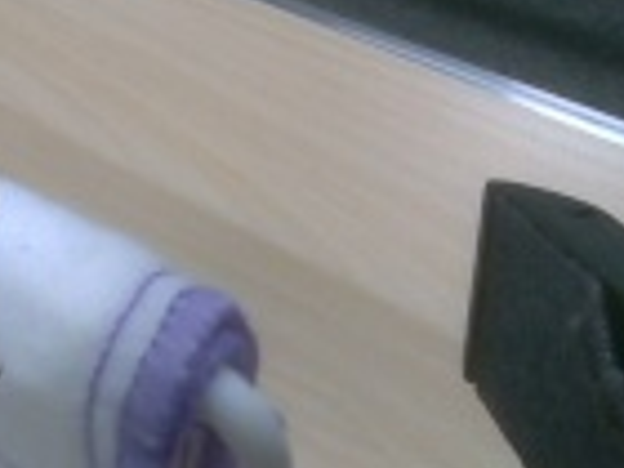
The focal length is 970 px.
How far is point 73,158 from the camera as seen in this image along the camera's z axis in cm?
39.9

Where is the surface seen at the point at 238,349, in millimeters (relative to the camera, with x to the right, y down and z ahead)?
(-10, 16, 132)

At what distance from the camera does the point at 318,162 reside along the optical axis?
0.405 meters

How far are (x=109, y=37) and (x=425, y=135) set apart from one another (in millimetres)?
152

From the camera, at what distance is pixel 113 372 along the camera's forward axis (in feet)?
0.411

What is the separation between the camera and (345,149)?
41.0 cm

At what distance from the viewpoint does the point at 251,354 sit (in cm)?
13.6

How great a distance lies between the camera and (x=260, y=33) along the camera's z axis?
0.450 metres

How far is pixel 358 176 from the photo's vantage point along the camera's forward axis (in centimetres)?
40.2

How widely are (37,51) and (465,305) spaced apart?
22.3 cm

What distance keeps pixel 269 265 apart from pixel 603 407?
0.293 metres

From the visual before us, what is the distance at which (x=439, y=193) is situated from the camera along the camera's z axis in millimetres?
399

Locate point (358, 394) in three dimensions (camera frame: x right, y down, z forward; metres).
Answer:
(0.015, 0.055, 0.344)

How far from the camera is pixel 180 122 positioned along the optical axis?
414 mm

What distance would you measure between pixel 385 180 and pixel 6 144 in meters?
0.160

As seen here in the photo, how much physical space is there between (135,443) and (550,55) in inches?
51.49

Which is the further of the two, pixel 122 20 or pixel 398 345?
pixel 122 20

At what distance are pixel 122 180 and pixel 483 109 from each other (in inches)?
6.16

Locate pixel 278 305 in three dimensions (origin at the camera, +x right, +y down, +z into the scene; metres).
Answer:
(-0.013, 0.026, 0.363)
